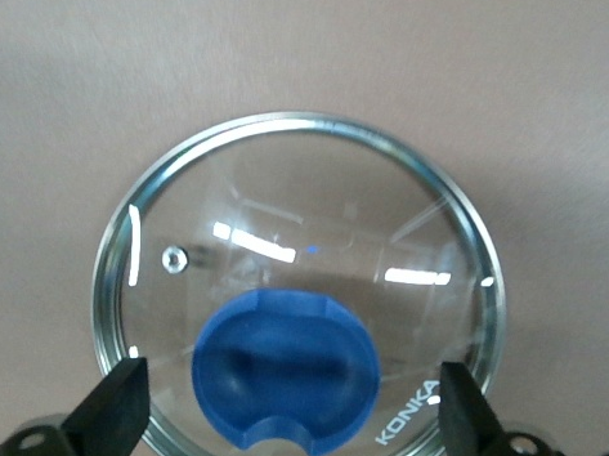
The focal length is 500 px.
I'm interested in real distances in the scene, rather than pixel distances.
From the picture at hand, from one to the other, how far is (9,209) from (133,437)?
0.423 ft

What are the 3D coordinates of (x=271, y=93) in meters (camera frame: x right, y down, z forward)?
(-0.014, -0.056, 0.205)

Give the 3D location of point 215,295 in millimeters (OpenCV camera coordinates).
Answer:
(-39, 29, 222)

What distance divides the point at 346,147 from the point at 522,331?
0.367 feet

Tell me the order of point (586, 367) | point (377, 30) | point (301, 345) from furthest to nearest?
1. point (586, 367)
2. point (377, 30)
3. point (301, 345)

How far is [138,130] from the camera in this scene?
0.211m

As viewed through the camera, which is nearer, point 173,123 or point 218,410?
point 218,410

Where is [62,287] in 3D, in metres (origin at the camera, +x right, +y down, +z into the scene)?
(-0.107, 0.026, 0.226)

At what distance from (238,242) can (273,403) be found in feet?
0.231

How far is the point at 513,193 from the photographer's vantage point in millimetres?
206

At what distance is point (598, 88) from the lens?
196 millimetres

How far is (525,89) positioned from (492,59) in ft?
0.061

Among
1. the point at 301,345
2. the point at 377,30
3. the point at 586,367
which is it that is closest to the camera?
the point at 301,345

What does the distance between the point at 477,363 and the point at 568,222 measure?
7.3 centimetres

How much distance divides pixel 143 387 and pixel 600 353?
0.624 ft

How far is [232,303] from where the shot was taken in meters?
0.174

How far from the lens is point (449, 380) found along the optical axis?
0.140 meters

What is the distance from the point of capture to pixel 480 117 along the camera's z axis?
0.201 metres

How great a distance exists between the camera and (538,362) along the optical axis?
22.0 cm

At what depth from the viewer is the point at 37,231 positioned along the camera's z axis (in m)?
0.222

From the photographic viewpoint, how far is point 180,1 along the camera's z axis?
20.0 cm

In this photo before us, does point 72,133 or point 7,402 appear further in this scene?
point 7,402

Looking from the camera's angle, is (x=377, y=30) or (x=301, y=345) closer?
(x=301, y=345)
